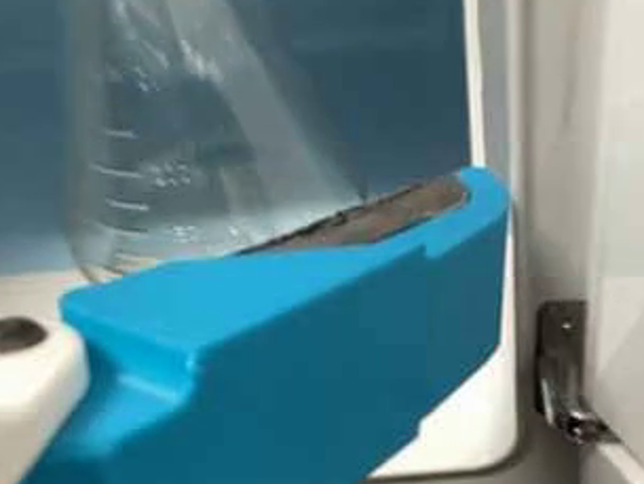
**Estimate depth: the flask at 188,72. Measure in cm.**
37 cm

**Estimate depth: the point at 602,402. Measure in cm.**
18 cm

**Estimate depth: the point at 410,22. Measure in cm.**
37 cm

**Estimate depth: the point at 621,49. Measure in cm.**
14 cm

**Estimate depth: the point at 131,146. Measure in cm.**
34 cm

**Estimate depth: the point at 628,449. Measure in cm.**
17 cm

